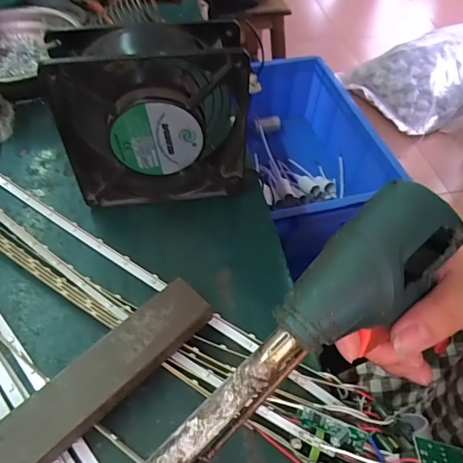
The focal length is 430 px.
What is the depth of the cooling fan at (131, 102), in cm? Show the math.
Endpoints: (43, 97), (249, 97)
Actual size ≈ 14.0 cm
Size in the image = 249 − 43 = 206 px
Depth = focal length × actual size / size in the image = 430 × 14.0 / 206 = 29.2 cm
